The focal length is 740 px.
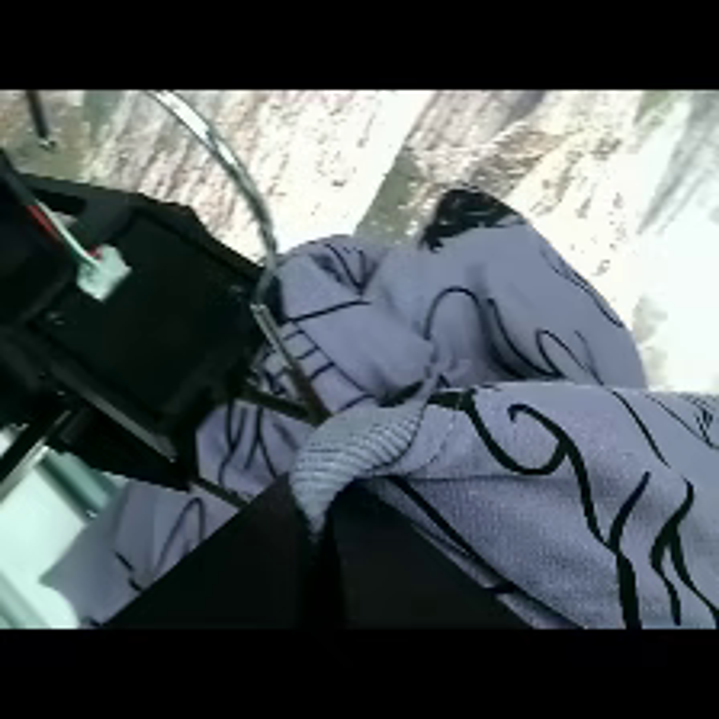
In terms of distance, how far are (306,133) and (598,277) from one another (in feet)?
0.66

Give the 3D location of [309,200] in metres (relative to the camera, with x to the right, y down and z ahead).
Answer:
(-0.002, -0.124, 0.461)

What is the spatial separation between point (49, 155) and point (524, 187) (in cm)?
32.2

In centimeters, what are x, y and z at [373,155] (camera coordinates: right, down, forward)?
(3.8, -15.1, 45.6)

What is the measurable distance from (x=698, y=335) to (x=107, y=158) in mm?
386

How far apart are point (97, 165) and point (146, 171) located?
38 millimetres

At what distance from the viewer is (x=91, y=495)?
46.9 centimetres

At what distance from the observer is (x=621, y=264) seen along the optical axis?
1.356 feet

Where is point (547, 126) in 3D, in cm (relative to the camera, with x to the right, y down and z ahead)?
(13.7, -15.9, 43.1)

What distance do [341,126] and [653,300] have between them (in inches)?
8.40

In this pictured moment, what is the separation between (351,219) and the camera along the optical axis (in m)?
0.45

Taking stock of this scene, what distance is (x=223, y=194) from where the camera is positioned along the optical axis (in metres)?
0.48

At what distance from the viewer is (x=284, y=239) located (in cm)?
46.1

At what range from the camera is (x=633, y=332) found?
408mm

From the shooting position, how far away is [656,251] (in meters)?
0.41

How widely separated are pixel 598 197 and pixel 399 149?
0.12 metres

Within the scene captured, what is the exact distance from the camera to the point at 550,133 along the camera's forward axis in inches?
16.95

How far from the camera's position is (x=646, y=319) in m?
0.41
